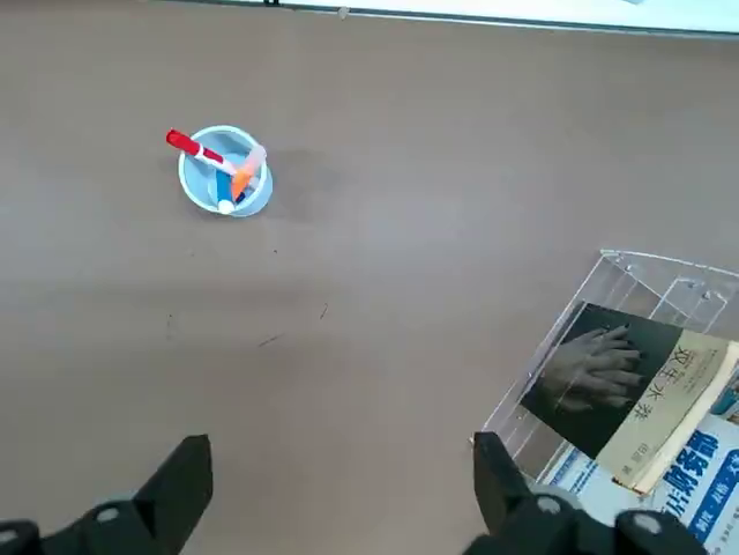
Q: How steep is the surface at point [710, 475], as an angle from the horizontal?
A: 77 deg
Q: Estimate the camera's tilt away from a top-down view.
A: 5 deg
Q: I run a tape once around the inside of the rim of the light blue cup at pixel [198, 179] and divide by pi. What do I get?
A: 8.2 centimeters
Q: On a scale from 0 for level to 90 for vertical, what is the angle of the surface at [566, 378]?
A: 81 deg
